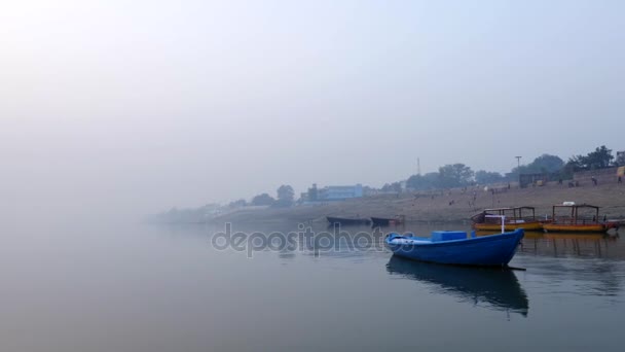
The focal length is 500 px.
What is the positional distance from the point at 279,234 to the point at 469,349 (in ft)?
182

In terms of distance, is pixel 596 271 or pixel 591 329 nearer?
pixel 591 329

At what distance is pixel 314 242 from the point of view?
4741 centimetres

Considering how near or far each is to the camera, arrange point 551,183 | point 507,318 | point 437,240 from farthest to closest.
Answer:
point 551,183, point 437,240, point 507,318

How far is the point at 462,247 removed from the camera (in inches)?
1009

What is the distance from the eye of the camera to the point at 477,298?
1925 cm

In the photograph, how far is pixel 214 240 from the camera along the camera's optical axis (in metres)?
61.5

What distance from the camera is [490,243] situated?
81.0ft

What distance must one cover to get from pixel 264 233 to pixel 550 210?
3790 cm

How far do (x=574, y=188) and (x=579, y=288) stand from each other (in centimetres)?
5052

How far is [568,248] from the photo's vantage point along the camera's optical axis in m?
32.6

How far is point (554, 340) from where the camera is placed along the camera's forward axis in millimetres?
13586

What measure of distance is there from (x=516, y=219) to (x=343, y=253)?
997 inches

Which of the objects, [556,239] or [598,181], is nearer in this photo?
[556,239]

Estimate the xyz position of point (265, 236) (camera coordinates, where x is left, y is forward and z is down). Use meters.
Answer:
(5.97, 64.38, 7.68)

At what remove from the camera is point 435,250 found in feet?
89.0

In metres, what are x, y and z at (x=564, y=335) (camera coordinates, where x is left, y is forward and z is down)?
(-6.99, 13.96, 4.40)

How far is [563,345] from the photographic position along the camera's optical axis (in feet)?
43.2

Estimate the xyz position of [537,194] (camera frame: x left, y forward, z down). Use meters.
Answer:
(-30.83, 69.19, 2.47)

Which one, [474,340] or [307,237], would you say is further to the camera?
[307,237]

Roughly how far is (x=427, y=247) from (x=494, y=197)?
52.3m

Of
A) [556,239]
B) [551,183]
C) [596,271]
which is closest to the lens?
[596,271]

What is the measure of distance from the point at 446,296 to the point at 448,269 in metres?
6.59
